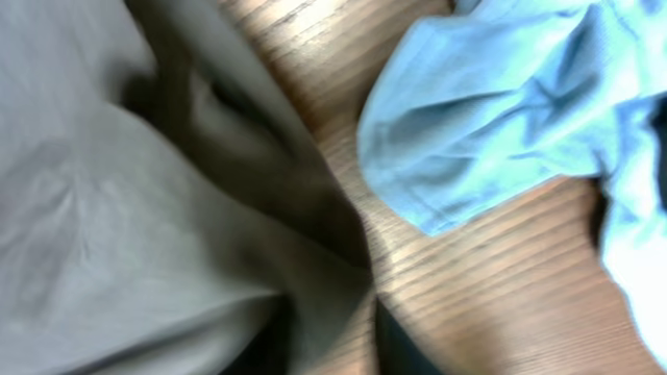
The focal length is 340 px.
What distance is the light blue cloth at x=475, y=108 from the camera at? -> 5.7 inches.
